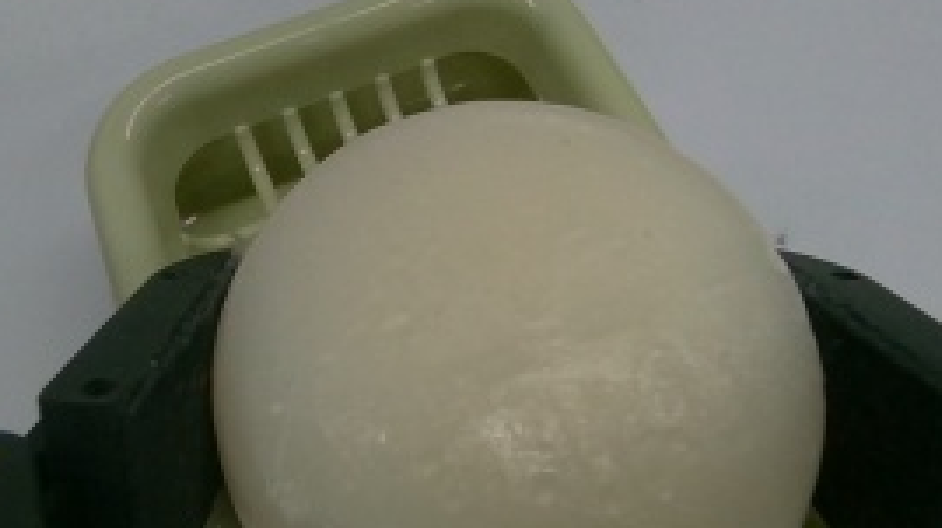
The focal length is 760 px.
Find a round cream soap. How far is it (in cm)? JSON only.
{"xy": [523, 379], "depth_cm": 6.9}
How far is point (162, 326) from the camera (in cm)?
7.8
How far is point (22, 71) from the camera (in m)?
0.16
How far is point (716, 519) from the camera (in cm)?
6.8
